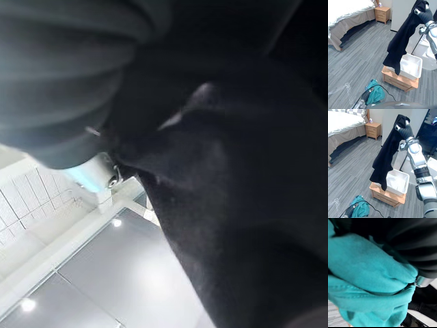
The camera is separated from pixel <142, 63> by 72 mm.
The camera is separated from the black cloth at <255, 191> by 62 mm.
The camera is separated from pixel <17, 136> by 67 mm.
